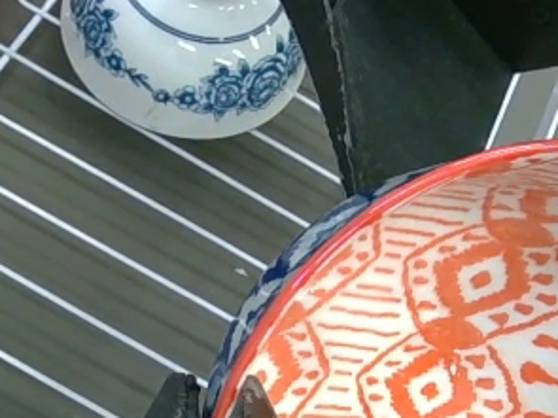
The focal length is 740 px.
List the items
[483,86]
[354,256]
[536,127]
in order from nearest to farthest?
[354,256] < [483,86] < [536,127]

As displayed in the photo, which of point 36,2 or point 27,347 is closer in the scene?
point 27,347

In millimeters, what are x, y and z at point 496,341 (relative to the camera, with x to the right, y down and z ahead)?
(49, 30, 170)

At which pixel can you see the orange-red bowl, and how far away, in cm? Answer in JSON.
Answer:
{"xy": [523, 356], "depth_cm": 17.0}

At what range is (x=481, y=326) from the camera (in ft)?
0.56

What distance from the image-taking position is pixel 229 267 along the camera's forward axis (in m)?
0.34

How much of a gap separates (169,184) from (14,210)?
0.07 metres

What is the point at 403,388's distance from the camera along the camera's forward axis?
169 millimetres

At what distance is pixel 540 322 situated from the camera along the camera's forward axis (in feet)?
0.55

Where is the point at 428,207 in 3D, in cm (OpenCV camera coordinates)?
(3.0, 0.0, 15.3)

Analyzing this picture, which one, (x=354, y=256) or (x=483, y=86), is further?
(x=483, y=86)

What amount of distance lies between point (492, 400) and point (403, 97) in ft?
0.24

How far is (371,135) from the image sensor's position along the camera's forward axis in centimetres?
17.6

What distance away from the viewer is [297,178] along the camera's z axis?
1.217ft

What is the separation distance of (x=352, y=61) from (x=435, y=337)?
6.5 centimetres

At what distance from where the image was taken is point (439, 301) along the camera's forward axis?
16.7cm

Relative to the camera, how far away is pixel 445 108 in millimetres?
192

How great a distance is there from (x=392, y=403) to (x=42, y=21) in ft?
0.91
